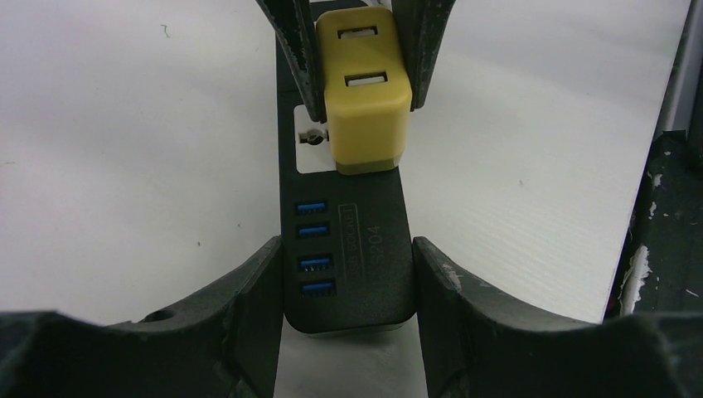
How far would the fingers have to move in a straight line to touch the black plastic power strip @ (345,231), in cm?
About 1.6 centimeters.
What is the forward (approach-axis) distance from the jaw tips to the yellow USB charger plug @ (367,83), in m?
Close to 0.014 meters.
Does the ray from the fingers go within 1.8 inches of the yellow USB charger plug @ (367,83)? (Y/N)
N.
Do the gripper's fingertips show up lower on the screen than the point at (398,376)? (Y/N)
N.
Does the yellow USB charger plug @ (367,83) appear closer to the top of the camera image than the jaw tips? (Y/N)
Y.
